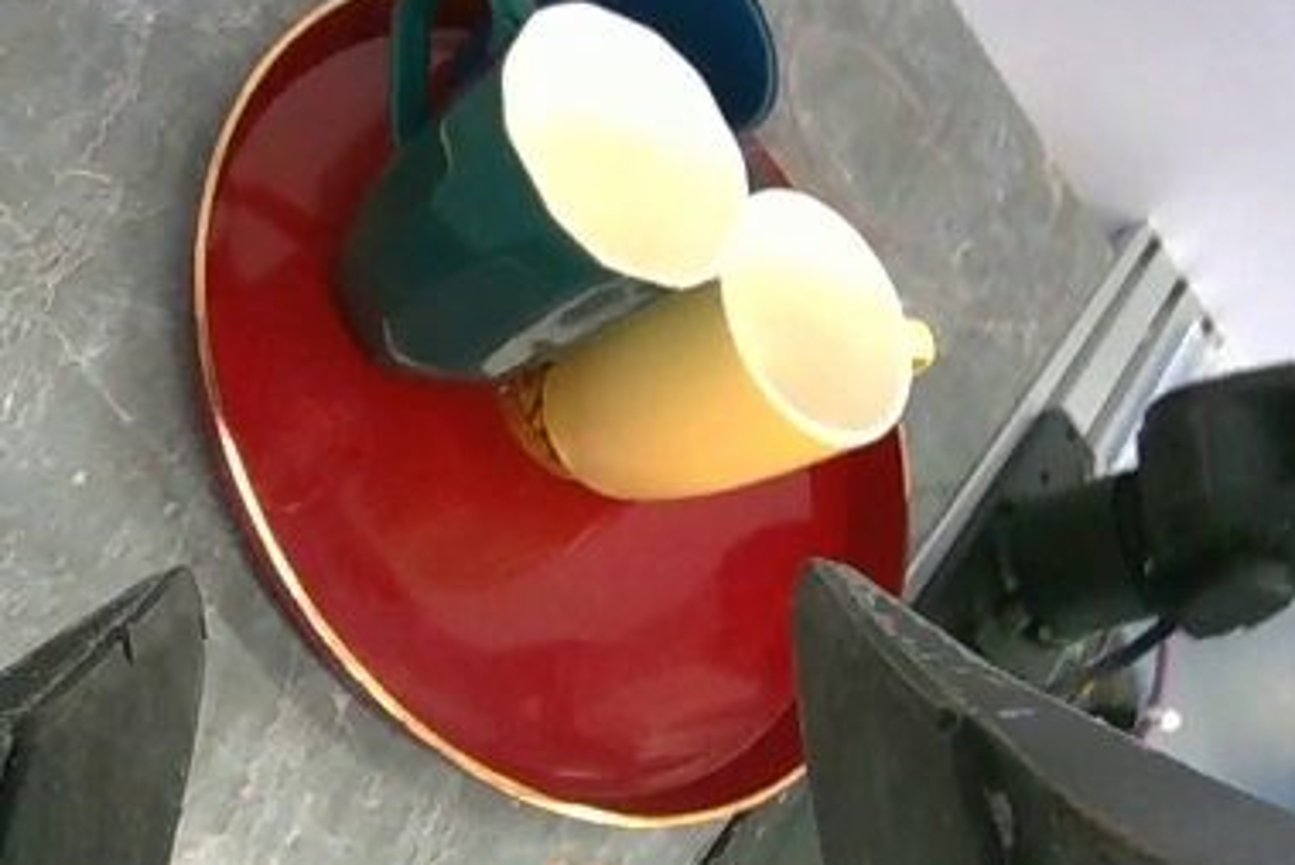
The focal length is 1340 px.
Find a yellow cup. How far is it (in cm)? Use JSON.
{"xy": [746, 377], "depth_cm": 37.3}
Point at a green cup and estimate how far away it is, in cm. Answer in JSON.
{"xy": [572, 189], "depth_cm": 33.7}
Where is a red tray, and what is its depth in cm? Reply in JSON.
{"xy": [579, 644], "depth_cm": 43.8}
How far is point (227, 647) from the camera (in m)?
0.369
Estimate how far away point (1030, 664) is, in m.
0.566
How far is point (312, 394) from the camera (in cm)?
40.6
